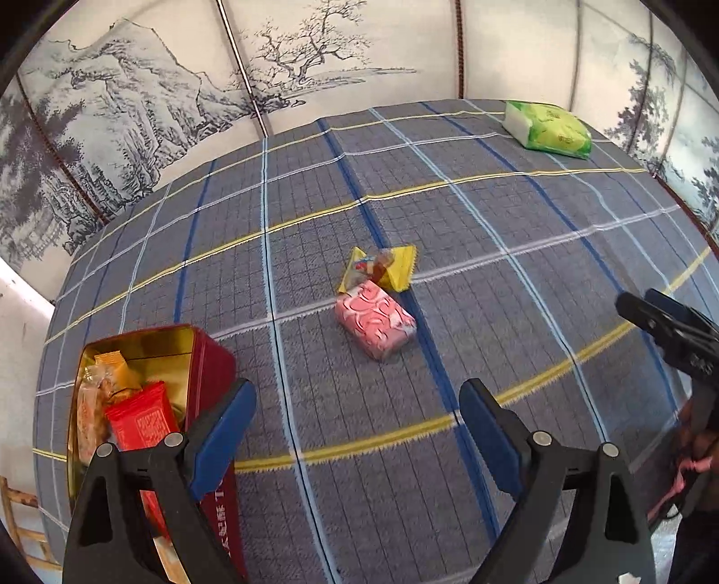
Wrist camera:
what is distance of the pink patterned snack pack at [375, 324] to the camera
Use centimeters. 17.2 cm
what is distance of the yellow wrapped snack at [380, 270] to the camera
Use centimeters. 19.7 cm
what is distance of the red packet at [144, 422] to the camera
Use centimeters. 13.6 cm
